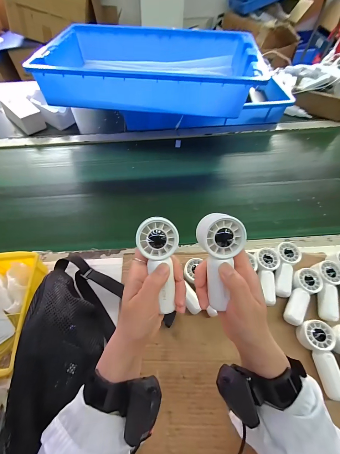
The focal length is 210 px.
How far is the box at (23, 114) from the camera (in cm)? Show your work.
Edges: (3, 100), (39, 132)
True span: about 17.0 cm
Apparent span = sqrt((39 - 3)^2 + (132 - 100)^2) = 48 px
Depth = focal length * true span / apparent span = 210 * 17.0 / 48 = 74.4 cm
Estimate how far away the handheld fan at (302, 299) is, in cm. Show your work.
Edges: (311, 268), (295, 326)
True span: about 11.3 cm
Apparent span = sqrt((311 - 295)^2 + (326 - 268)^2) = 60 px
Depth = focal length * true span / apparent span = 210 * 11.3 / 60 = 39.5 cm
